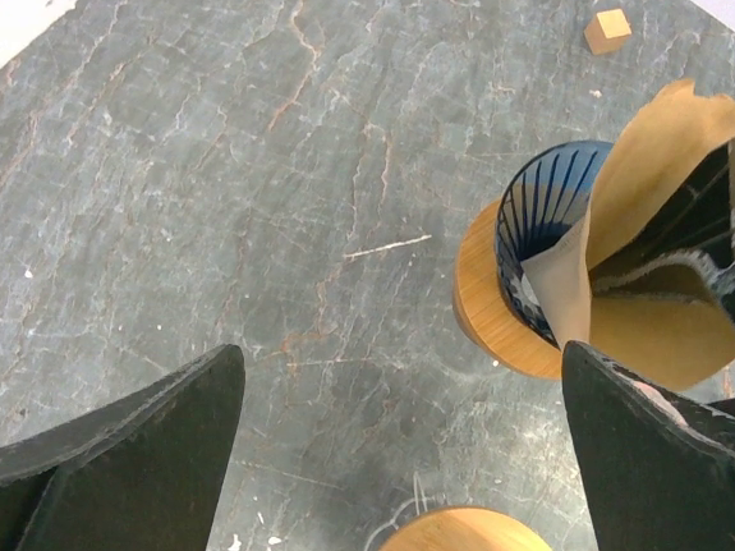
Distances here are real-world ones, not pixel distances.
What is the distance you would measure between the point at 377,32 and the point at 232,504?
380 mm

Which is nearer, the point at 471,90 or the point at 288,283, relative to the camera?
the point at 288,283

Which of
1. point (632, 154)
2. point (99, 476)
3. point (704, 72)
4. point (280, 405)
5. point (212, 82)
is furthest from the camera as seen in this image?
point (704, 72)

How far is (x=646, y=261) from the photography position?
0.20 m

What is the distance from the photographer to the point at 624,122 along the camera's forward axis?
1.522ft

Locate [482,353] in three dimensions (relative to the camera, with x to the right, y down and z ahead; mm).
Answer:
(86, 58, 407)

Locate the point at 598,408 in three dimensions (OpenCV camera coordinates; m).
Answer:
(0.050, 0.029, 0.115)

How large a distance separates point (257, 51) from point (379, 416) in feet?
0.99

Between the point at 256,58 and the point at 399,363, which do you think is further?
the point at 256,58

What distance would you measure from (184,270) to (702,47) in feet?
1.61

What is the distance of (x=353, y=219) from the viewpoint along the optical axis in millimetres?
424

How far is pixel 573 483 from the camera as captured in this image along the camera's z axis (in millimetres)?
389

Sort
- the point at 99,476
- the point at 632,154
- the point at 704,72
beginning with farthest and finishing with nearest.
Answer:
the point at 704,72 > the point at 632,154 > the point at 99,476

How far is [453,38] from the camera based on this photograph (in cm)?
47.0

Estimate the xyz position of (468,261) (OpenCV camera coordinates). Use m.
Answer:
(0.050, -0.007, 0.270)

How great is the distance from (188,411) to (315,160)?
0.34 meters

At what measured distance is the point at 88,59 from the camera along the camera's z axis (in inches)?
17.30

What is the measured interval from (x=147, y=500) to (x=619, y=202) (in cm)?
18.5

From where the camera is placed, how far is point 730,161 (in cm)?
16.8

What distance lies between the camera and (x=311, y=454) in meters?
0.38

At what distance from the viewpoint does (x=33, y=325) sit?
0.39 meters

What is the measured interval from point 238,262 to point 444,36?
258 millimetres

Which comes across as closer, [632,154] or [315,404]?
[632,154]
